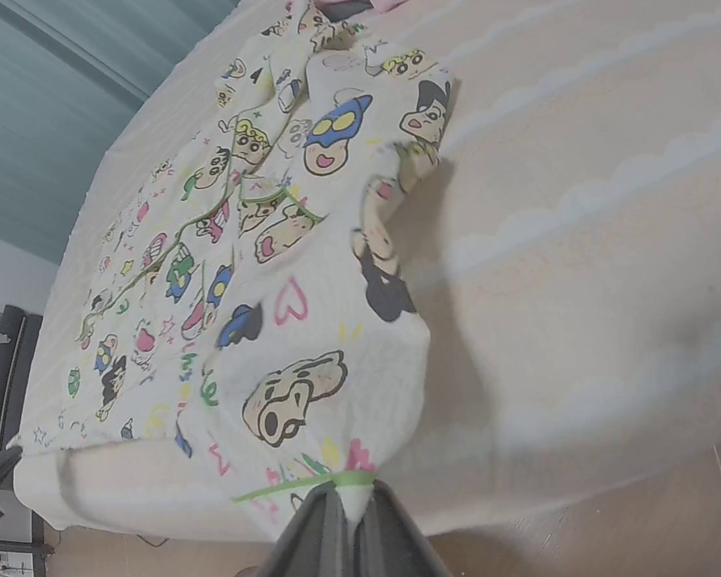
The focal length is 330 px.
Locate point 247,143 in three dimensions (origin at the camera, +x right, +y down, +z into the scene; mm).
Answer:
(-101, -133, 282)

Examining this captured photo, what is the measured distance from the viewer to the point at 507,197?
14.9 centimetres

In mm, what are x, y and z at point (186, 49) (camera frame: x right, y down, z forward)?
(-771, -1099, 1227)

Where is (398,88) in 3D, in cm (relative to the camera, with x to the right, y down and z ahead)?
(2.4, -12.2, 18.8)

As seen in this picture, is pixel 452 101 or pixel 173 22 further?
pixel 173 22

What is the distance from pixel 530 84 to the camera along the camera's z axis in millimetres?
166

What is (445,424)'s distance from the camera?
0.127m

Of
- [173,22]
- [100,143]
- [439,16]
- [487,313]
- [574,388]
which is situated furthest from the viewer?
[100,143]

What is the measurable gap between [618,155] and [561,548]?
1.679 ft

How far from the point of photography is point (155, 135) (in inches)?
26.07

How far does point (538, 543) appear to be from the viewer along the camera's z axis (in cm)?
37.5

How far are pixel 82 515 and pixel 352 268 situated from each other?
50.3 cm

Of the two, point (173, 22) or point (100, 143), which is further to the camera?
point (100, 143)

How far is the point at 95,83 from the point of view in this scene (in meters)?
1.187

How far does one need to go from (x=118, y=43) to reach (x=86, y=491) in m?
1.753

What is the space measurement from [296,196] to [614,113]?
0.178 meters

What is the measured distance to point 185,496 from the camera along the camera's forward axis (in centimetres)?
19.2

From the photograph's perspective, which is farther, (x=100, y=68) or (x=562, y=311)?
(x=100, y=68)

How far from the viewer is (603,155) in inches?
5.12

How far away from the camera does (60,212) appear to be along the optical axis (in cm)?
164.3

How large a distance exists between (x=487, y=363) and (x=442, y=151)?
4.68 inches

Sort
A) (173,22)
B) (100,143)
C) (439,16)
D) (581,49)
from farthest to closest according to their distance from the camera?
1. (100,143)
2. (173,22)
3. (439,16)
4. (581,49)

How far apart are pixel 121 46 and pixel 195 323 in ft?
5.604
